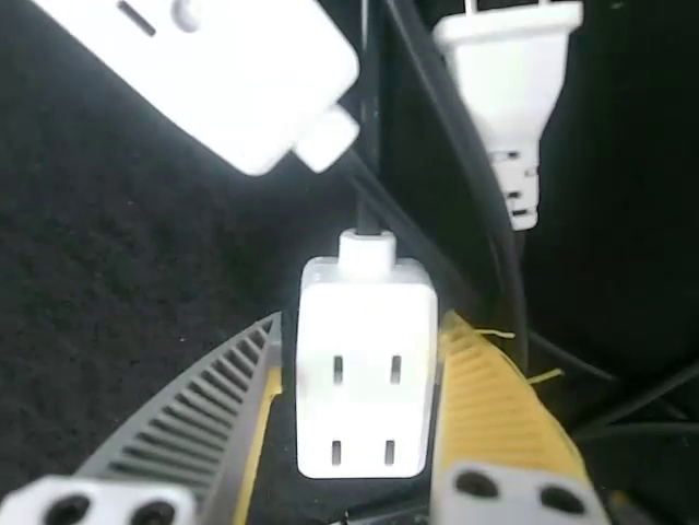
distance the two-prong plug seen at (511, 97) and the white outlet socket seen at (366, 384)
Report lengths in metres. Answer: ~0.070 metres
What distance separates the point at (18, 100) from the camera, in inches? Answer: ~4.0 inches
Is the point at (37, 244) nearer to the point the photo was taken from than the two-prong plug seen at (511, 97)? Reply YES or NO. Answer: NO
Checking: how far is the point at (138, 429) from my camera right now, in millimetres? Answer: ~87 millimetres
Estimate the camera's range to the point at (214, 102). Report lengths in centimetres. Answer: ~8.2 centimetres
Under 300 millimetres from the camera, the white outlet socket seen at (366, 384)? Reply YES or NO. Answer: YES
